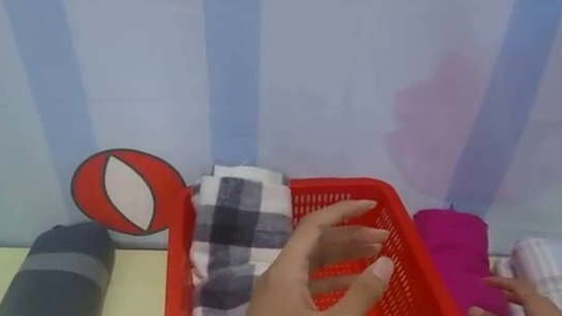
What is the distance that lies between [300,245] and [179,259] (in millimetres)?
241

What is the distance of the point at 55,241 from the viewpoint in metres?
0.631

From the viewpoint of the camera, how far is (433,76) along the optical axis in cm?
58.1

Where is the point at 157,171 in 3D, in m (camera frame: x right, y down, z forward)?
(-0.148, 0.017, 0.640)

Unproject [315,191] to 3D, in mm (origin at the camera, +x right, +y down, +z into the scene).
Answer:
(41, 44, 632)

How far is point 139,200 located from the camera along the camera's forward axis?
65.9 centimetres

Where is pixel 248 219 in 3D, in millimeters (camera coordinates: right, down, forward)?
(-35, 72, 570)

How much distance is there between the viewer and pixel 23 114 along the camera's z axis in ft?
1.901

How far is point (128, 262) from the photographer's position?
2.431ft

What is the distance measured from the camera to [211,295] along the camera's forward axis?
50.8 centimetres

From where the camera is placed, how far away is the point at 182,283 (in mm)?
507

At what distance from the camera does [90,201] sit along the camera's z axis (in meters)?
0.652

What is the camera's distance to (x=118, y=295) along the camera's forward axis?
649 millimetres

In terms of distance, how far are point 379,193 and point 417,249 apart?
0.101m

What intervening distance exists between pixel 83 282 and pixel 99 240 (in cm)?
7.7
